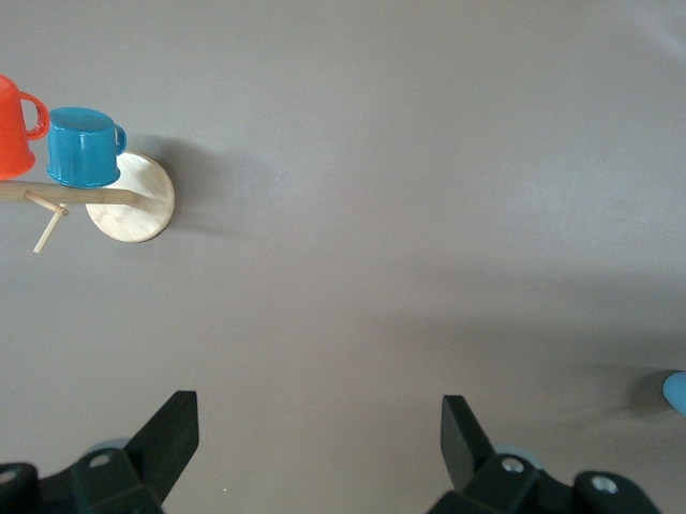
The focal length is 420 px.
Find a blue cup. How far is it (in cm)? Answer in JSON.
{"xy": [87, 141], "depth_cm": 44.9}
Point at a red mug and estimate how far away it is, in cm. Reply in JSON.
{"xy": [17, 160], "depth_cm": 35.5}
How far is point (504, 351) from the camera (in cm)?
62.1
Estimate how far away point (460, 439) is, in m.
0.125
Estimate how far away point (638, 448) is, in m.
0.633
